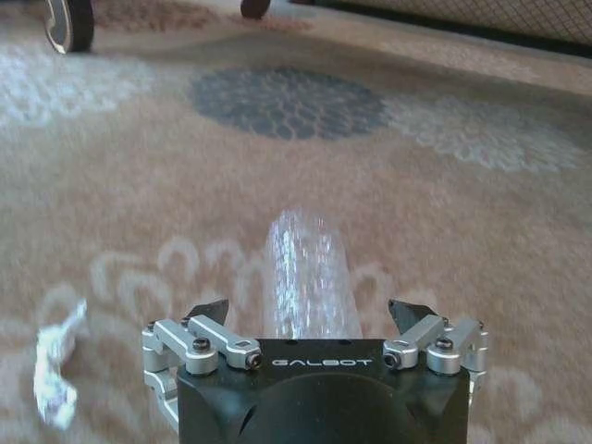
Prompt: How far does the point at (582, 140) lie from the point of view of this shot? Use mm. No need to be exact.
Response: Roughly 637 millimeters.

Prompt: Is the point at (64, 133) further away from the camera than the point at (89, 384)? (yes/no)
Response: yes

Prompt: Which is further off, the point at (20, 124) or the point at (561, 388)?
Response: I'd go with the point at (20, 124).

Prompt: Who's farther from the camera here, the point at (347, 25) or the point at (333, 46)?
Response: The point at (347, 25) is the farther one.

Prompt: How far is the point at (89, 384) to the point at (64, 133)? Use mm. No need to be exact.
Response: roughly 382 millimeters

